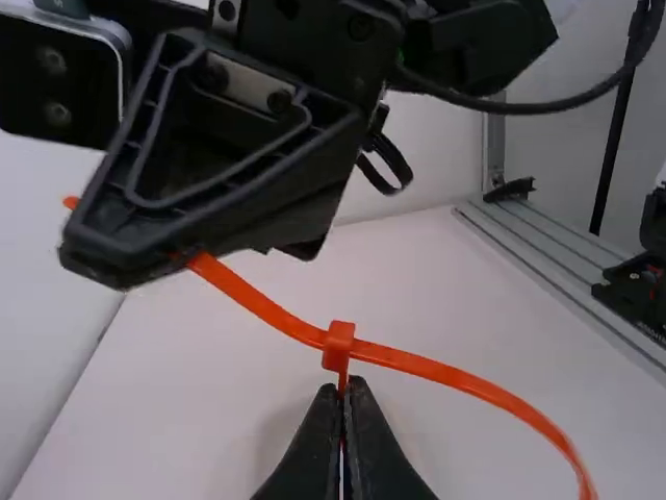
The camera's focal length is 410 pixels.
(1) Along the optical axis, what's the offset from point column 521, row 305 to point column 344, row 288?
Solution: ~0.11 m
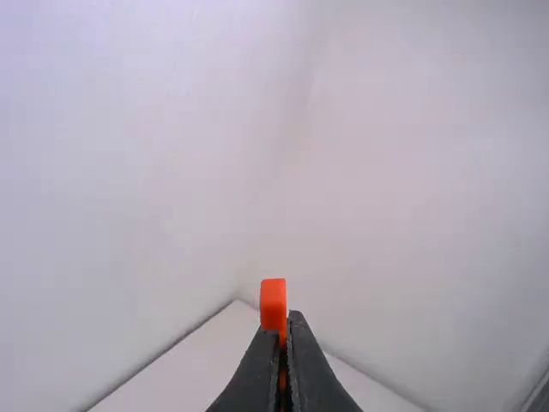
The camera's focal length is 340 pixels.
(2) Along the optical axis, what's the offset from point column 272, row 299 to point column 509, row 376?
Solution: ~0.71 m
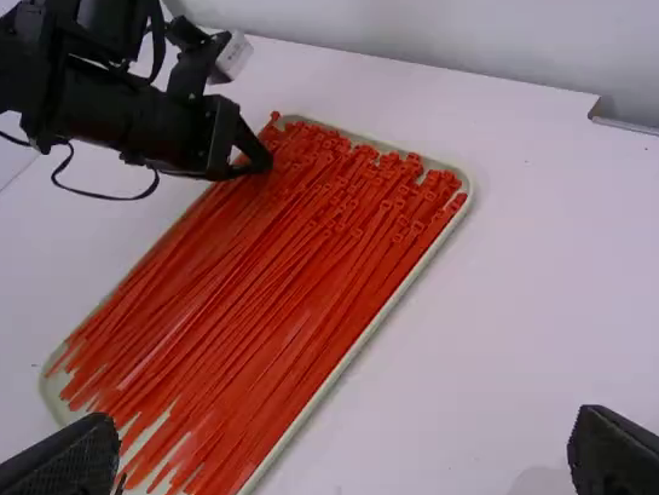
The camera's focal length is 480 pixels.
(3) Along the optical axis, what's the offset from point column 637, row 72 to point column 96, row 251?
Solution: ~0.17 m
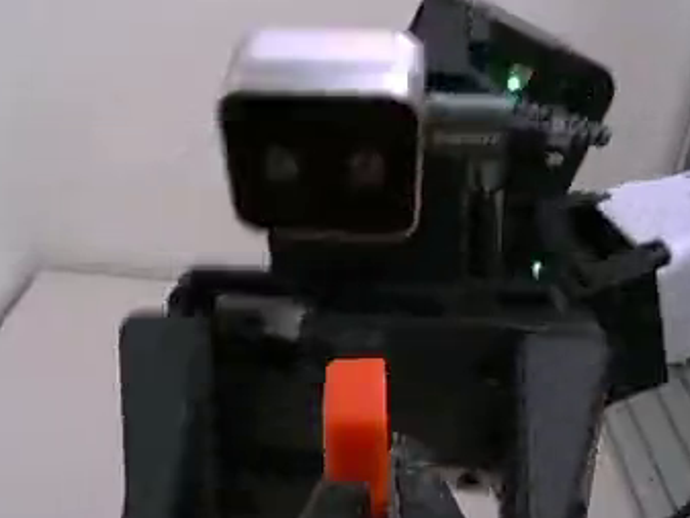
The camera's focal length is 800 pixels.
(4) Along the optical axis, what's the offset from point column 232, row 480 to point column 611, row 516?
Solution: ~0.54 m
